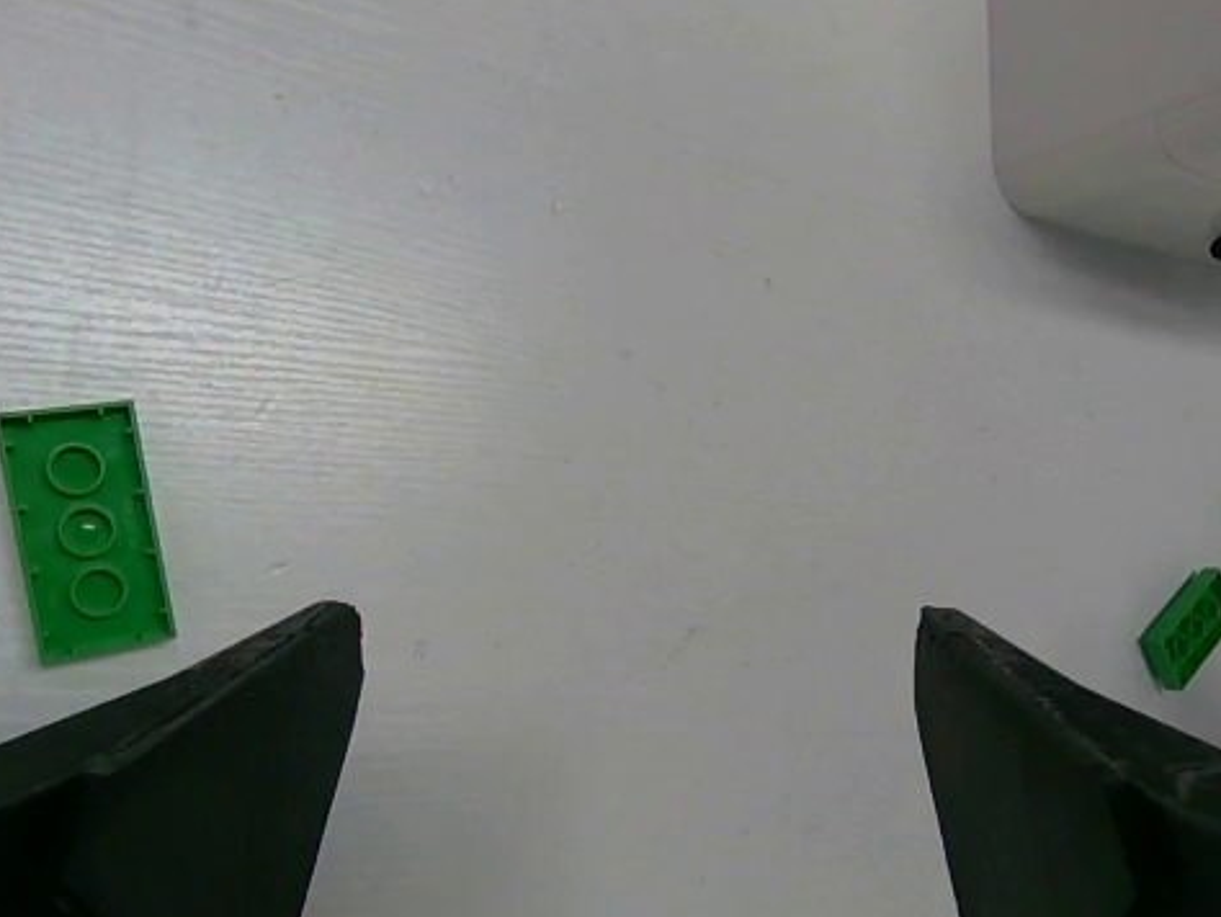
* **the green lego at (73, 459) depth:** 25.9 centimeters.
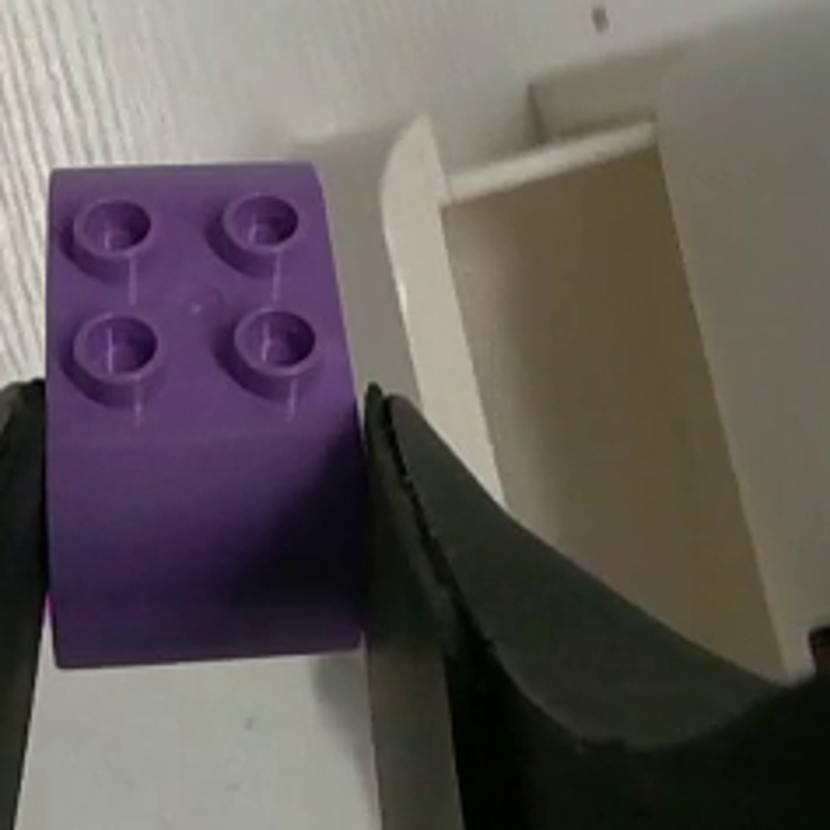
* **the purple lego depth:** 13.2 centimeters.
